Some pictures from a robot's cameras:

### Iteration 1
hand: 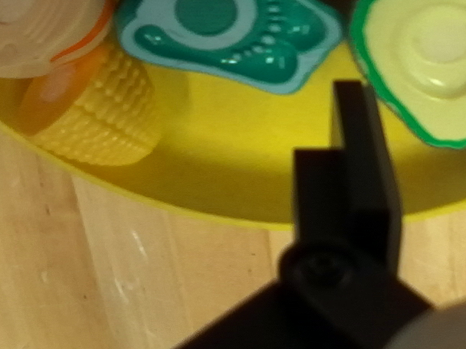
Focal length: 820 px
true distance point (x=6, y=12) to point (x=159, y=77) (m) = 0.055

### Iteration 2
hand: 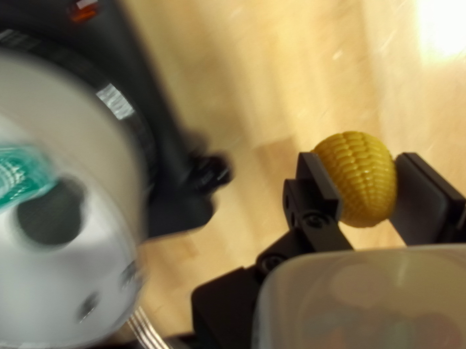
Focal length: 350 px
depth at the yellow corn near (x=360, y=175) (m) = 0.146

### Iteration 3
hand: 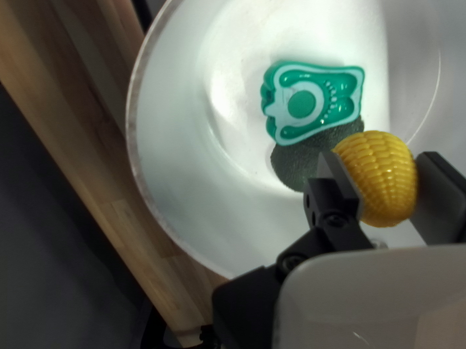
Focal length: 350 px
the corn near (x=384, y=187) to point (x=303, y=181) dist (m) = 0.101
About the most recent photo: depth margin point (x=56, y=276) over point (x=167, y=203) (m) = 0.248

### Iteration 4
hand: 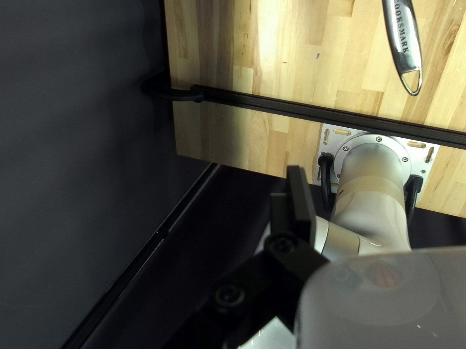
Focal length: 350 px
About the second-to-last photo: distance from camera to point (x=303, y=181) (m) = 0.239
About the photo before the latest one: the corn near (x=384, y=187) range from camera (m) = 0.139
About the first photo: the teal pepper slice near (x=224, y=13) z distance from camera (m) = 0.216
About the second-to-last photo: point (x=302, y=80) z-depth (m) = 0.200
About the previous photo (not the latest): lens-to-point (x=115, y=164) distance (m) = 0.357
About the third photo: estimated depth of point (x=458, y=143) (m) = 0.194
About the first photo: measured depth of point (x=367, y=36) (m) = 0.211
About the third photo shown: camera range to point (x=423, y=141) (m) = 0.218
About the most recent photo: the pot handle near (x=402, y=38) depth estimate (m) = 0.316
